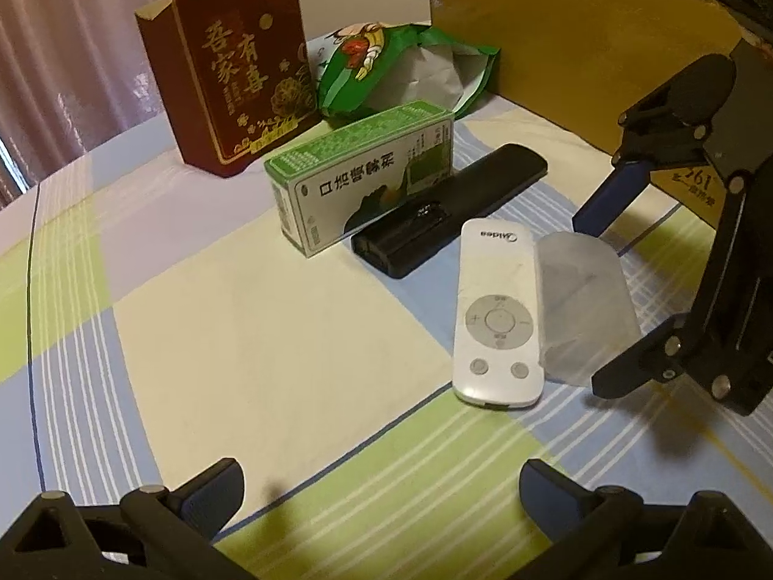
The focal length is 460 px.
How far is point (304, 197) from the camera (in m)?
0.217
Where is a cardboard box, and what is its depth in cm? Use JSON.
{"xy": [333, 182], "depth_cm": 22.2}
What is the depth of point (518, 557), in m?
0.150
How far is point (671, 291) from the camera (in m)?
0.214
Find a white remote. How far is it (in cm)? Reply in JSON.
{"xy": [496, 326], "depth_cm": 19.5}
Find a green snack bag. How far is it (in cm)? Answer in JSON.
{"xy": [378, 69], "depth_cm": 27.4}
